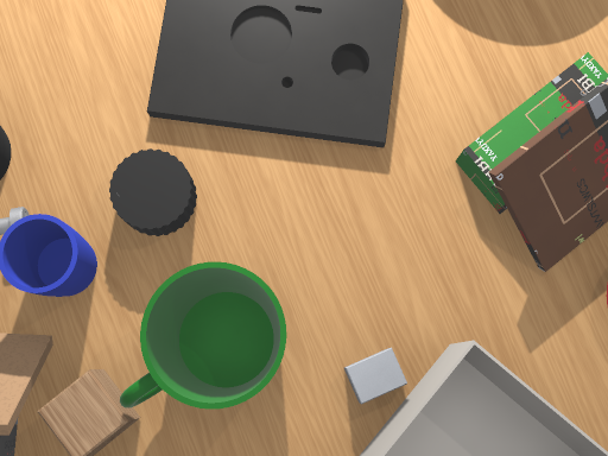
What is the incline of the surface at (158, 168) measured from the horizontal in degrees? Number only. 0
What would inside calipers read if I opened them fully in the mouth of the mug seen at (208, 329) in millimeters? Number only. 82
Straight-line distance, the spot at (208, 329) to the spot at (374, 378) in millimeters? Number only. 123
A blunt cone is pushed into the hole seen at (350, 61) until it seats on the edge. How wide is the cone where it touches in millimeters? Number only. 28
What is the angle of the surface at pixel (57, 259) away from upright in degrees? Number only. 90
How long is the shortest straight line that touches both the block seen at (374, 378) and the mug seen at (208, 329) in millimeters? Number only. 46
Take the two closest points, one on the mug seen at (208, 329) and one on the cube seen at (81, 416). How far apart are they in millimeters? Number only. 6
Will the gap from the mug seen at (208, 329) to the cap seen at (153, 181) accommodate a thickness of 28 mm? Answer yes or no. yes
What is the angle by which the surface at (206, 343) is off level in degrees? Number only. 0
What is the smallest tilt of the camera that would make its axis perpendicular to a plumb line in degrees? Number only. 80
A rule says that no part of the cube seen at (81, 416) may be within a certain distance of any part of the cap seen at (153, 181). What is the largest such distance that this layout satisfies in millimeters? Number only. 100
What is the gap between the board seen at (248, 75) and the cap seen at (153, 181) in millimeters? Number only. 31
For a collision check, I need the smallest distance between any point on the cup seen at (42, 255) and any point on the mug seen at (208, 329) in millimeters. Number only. 59
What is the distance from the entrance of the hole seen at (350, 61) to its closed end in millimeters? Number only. 12
